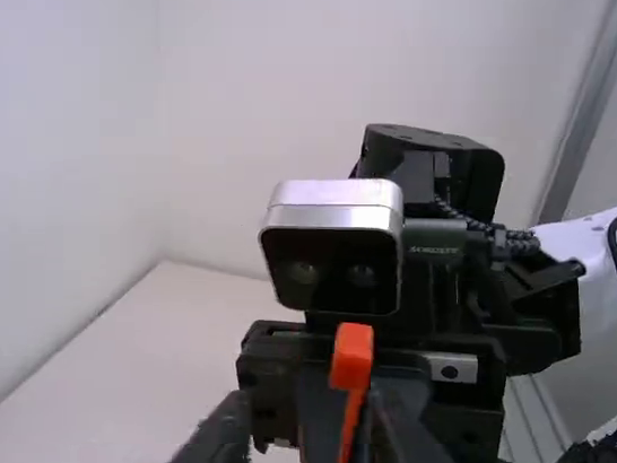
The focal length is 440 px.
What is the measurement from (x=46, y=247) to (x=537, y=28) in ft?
2.822

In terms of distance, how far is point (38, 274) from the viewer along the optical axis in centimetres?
65.3

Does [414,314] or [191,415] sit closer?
[414,314]

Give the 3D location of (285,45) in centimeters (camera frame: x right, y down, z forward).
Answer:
(-4.2, -33.8, 81.5)

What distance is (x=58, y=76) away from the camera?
2.078 ft

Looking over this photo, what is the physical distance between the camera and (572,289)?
24.7 cm

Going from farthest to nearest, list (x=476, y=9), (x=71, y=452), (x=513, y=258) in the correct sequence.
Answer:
(x=476, y=9)
(x=71, y=452)
(x=513, y=258)

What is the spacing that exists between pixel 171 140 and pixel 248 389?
0.833 meters

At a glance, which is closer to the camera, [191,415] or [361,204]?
[361,204]

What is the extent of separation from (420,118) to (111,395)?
696mm

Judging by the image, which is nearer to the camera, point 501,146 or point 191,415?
point 191,415

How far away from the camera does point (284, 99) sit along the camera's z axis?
2.796 ft

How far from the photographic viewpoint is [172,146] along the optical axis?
0.924 meters

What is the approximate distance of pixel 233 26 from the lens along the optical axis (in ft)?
2.686

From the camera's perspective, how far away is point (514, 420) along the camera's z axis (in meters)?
0.644

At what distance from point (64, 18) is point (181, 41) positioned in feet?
0.806

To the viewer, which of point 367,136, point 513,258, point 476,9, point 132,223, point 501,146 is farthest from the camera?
point 132,223

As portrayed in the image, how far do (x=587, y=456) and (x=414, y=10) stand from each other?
2.276ft

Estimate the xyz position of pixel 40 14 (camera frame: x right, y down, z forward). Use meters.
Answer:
(-0.352, -0.285, 0.585)

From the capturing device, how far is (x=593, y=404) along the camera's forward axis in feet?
2.400

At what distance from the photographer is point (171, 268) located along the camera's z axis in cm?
100.9

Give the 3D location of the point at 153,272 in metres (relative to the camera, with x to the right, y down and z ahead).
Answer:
(-0.347, 0.092, 0.980)

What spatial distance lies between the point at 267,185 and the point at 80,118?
0.365m
